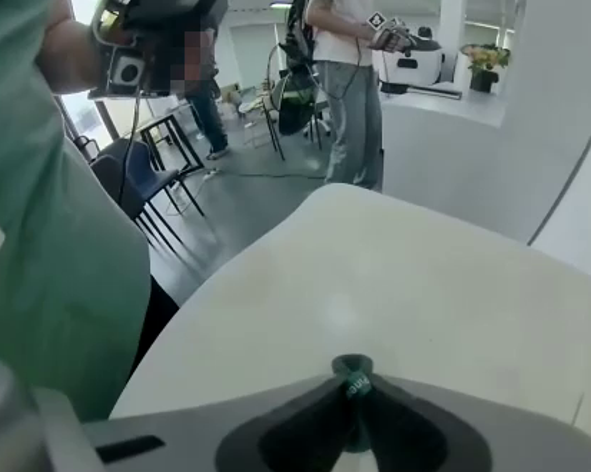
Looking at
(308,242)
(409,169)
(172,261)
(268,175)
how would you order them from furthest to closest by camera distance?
(268,175), (172,261), (409,169), (308,242)

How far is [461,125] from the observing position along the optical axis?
1.544ft

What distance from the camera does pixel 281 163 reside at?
1.989 meters

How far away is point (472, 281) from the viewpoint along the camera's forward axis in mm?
131

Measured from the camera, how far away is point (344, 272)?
7.06 inches

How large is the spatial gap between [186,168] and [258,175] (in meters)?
0.992

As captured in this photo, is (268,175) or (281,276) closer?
(281,276)

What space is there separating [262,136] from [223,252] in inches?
68.07

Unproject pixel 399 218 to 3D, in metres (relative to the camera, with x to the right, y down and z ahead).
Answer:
(0.105, -0.021, 0.206)

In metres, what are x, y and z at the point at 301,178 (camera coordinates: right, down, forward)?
(0.036, -0.458, 1.745)

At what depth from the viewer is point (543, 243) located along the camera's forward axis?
1.201ft

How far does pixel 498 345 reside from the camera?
0.091m

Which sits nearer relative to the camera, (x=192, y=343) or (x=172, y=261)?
(x=192, y=343)

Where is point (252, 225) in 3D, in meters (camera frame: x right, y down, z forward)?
(-0.282, -0.072, 1.482)

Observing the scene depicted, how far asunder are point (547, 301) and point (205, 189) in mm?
2227

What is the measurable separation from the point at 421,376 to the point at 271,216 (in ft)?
4.709

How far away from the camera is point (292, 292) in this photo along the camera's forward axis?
0.181 m

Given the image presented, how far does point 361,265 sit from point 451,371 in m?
0.110

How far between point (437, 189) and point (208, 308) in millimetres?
742

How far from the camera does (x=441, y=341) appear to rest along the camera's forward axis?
0.364ft

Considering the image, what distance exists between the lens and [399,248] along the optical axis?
0.179m

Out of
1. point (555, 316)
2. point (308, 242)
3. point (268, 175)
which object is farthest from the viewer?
point (268, 175)

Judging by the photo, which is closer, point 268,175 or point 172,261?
point 172,261
